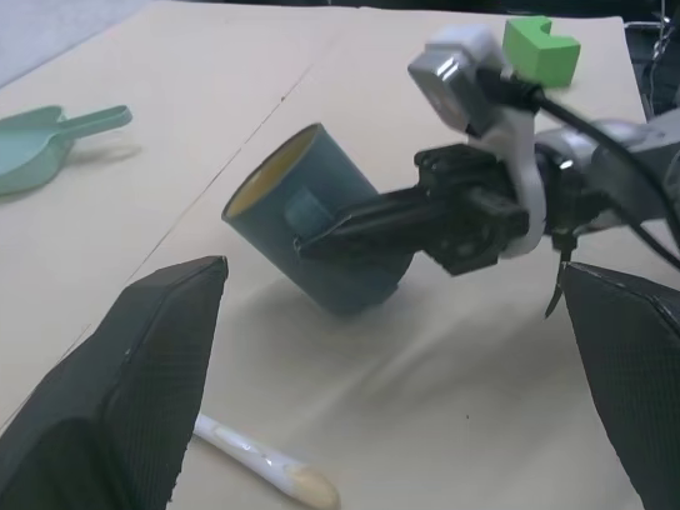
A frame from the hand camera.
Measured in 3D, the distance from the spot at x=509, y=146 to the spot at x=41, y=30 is 0.79 meters.
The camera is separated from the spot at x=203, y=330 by 0.09 meters.
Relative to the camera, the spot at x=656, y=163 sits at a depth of 0.24 meters.
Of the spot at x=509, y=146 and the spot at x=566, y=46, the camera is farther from the spot at x=566, y=46.
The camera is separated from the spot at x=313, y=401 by 0.30 meters.
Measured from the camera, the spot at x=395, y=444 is 0.27 meters away.
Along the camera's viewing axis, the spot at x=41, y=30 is 0.75 meters out.
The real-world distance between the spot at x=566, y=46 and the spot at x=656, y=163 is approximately 0.36 meters.
